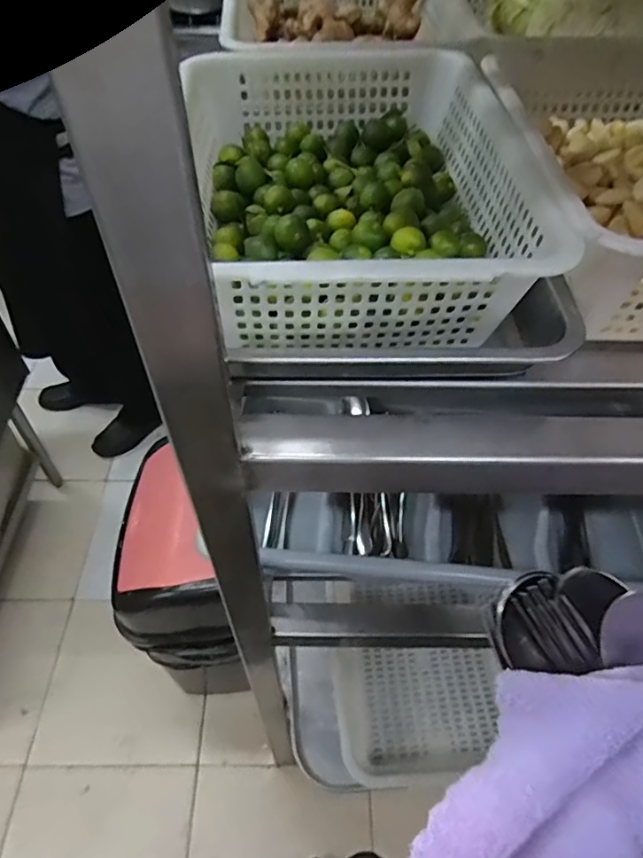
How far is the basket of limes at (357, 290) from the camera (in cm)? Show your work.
Edges: (206, 232), (579, 232)
Real size ≈ 30.2 cm
Apparent size = 579 - 206 = 373 px
Focal length ≈ 550 px
Depth = focal length · real size / apparent size = 550 · 30.2 / 373 = 44.5 cm
